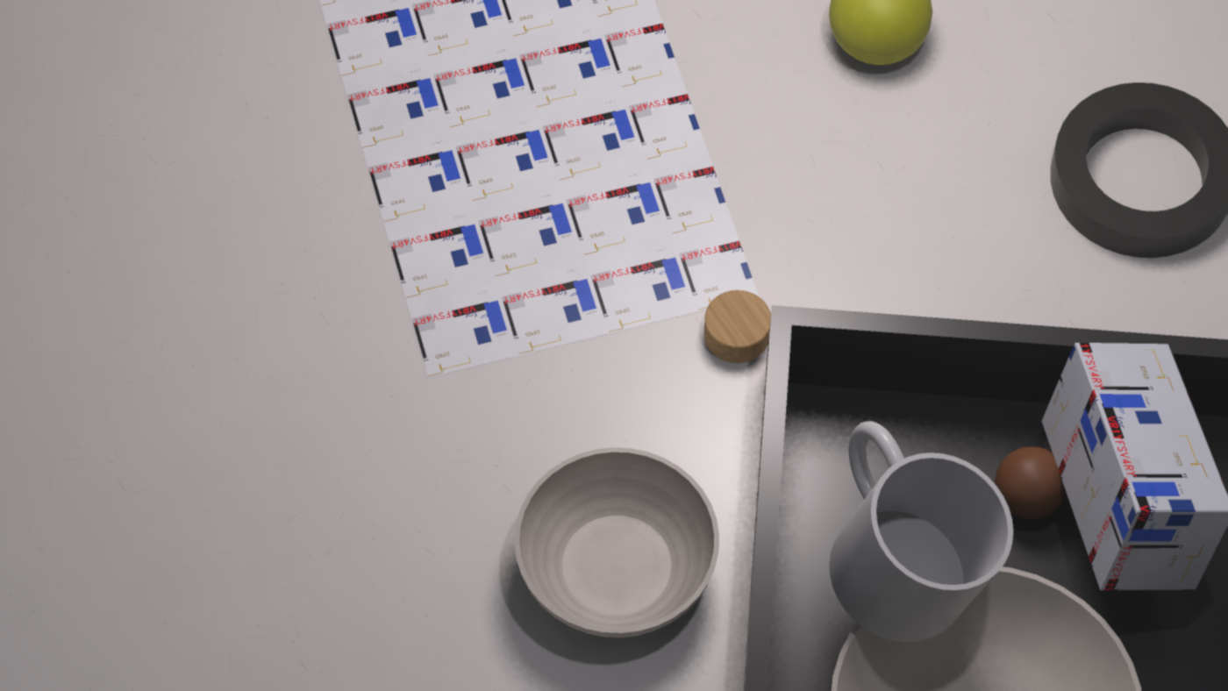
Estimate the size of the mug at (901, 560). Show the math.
Real size ~ 10.8 cm
Endpoints: (871, 632), (946, 455)
Apparent size = sqrt((946 - 871)**2 + (632 - 455)**2) = 192 px
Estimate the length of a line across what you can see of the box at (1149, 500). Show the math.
Real size ~ 14.9 cm
Endpoints: (1094, 342), (1180, 589)
Apparent size = sqrt((1180 - 1094)**2 + (589 - 342)**2) = 262 px
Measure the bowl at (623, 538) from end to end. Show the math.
Real size ~ 11.6 cm
Endpoints: (528, 586), (706, 497)
Apparent size = sqrt((706 - 528)**2 + (586 - 497)**2) = 199 px
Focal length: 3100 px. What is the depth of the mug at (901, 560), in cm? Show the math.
Depth = focal length * real size / apparent size = 3100 * 10.8 / 192 = 174.4 cm
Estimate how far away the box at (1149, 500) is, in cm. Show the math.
Depth = focal length * real size / apparent size = 3100 * 14.9 / 262 = 176.3 cm
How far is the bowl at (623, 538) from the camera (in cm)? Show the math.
Depth = focal length * real size / apparent size = 3100 * 11.6 / 199 = 180.7 cm
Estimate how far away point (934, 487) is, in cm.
173.7
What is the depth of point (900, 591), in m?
1.684
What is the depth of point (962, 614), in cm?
177.8
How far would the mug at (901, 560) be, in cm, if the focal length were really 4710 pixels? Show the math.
Depth = focal length * real size / apparent size = 4710 * 10.8 / 192 = 264.9 cm
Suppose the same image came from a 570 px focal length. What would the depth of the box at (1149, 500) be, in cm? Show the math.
Depth = focal length * real size / apparent size = 570 * 14.9 / 262 = 32.4 cm
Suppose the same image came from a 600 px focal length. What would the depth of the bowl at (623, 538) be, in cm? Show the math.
Depth = focal length * real size / apparent size = 600 * 11.6 / 199 = 35.0 cm
